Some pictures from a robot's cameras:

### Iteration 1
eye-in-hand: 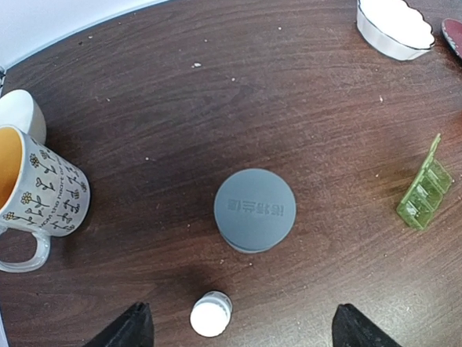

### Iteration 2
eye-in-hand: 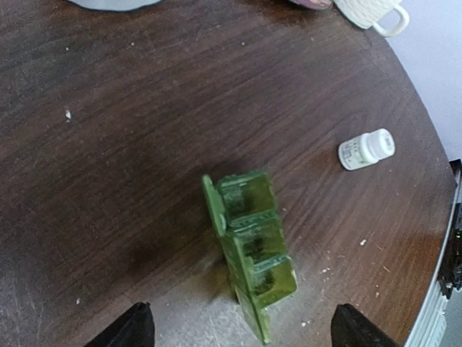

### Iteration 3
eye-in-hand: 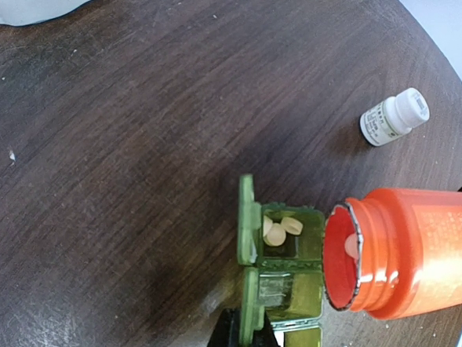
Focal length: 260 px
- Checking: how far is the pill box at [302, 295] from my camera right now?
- 11.9 centimeters
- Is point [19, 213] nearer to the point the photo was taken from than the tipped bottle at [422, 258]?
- No
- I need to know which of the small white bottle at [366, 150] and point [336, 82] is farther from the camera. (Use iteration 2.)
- Point [336, 82]
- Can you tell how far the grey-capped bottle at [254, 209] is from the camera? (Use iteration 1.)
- 16.1 centimeters
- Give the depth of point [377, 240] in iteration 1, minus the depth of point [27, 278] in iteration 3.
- 15.7 centimeters
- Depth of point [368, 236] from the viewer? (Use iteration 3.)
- 7.4 centimeters
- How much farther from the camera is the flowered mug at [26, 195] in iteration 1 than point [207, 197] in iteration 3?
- 3.5 centimeters
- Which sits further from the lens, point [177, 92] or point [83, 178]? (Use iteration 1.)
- Point [177, 92]
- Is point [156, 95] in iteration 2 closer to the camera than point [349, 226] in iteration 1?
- Yes
